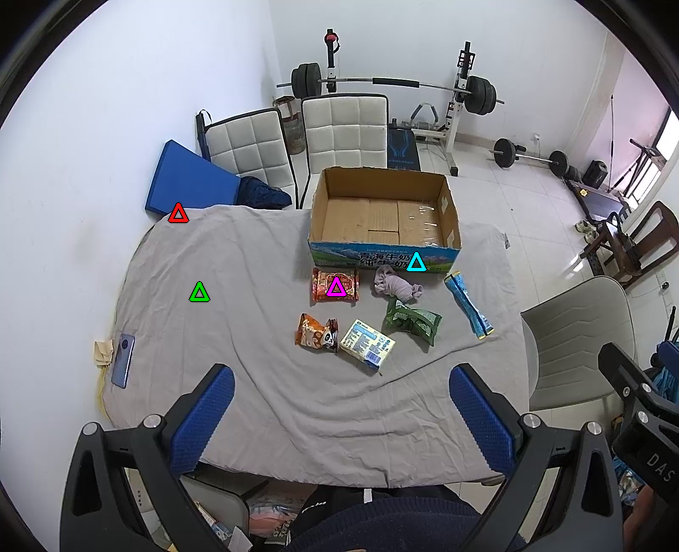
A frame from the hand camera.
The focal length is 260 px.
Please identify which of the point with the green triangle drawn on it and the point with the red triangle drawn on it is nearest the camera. the point with the green triangle drawn on it
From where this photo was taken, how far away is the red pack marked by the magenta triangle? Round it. 0.60 meters
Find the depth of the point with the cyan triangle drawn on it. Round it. 0.58 meters
